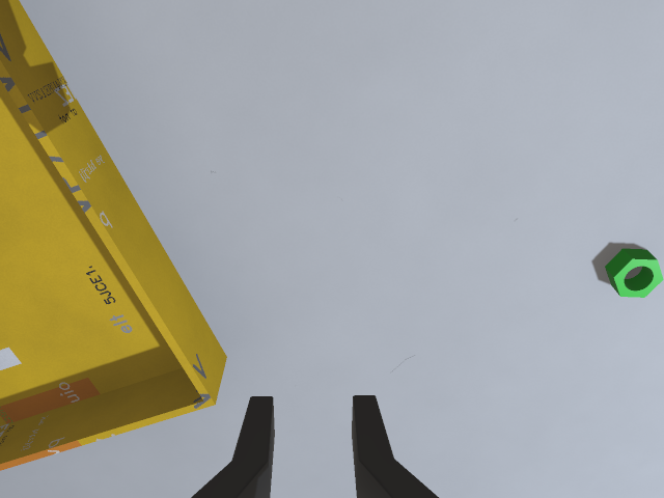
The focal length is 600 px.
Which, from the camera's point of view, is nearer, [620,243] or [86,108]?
[86,108]

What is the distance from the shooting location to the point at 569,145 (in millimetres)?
245

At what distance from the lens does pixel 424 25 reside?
0.223 meters

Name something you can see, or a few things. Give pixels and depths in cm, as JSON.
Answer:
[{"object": "nut", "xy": [640, 280], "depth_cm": 27.0}]

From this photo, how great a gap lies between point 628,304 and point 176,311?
20.8cm

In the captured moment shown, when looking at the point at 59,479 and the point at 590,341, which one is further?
the point at 59,479

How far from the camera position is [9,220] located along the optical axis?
0.843 ft

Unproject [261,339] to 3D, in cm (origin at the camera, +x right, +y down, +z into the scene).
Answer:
(-3.4, 4.4, 29.0)

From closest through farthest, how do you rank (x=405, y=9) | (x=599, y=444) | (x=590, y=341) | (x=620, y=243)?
1. (x=405, y=9)
2. (x=620, y=243)
3. (x=590, y=341)
4. (x=599, y=444)

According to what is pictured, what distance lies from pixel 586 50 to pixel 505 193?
0.063 meters

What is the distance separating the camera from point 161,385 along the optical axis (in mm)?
288

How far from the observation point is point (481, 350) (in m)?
0.293

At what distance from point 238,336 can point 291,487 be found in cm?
10.7

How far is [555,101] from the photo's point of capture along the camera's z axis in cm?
23.6

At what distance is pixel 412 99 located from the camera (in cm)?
23.6

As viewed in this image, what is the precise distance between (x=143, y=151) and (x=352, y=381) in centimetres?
15.0

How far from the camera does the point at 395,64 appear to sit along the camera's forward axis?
230 mm

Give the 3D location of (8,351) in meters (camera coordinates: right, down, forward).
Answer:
(-0.157, 0.050, 0.289)
